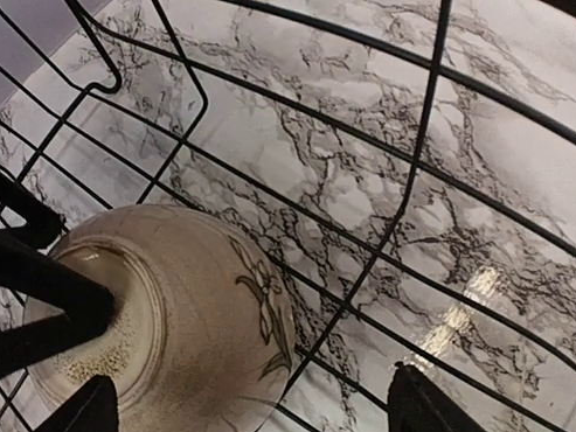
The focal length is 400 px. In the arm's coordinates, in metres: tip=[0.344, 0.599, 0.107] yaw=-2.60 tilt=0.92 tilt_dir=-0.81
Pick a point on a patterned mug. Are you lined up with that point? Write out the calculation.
Patterned mug: pixel (196, 348)
Going straight down, the gripper lands at: (287, 386)
Offset right in the image ≈ -0.021 m
Offset up in the image ≈ 0.014 m
Image right, in the arm's axes = (cos(yaw), sin(yaw)) = (cos(-2.60), sin(-2.60)) = (-0.857, -0.516)
Image up, in the arm's axes = (-sin(yaw), cos(yaw)) = (0.516, -0.857)
Move = offset right * image right + offset up * image up = -0.021 * (-0.857, -0.516) + 0.014 * (0.516, -0.857) = (0.025, -0.001) m
Goal = tip + move = (0.344, 0.599) + (0.025, -0.001) = (0.369, 0.598) m
Length of the move = sqrt(0.025^2 + (-0.001)^2) = 0.025 m
Lined up (within 0.02 m)? 0.025 >= 0.02, so no
